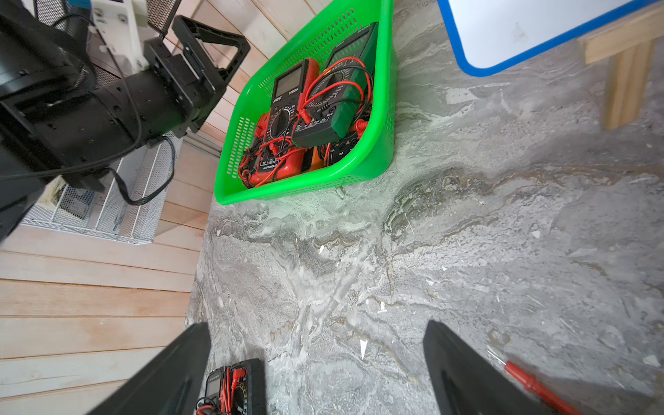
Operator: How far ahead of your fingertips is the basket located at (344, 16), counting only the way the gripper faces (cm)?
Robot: 37.5 centimetres.
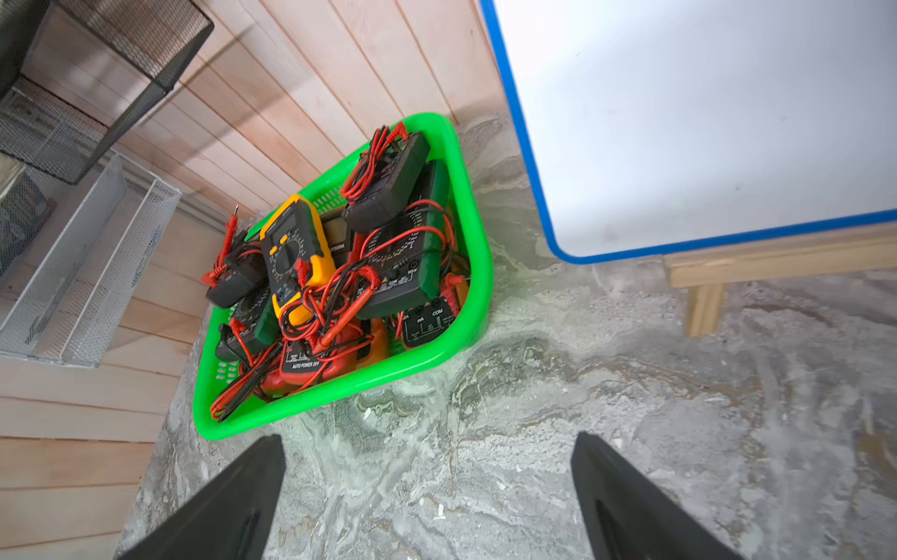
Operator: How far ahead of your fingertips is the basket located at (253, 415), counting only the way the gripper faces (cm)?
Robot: 15.1 centimetres.
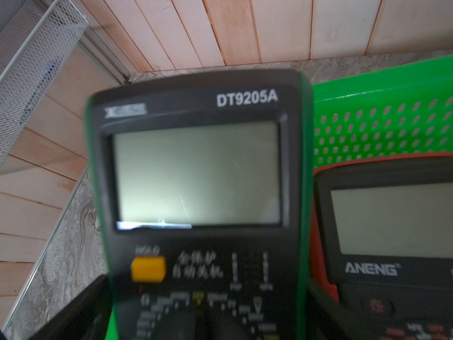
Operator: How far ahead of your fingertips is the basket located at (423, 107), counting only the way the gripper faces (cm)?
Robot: 7.7 centimetres.
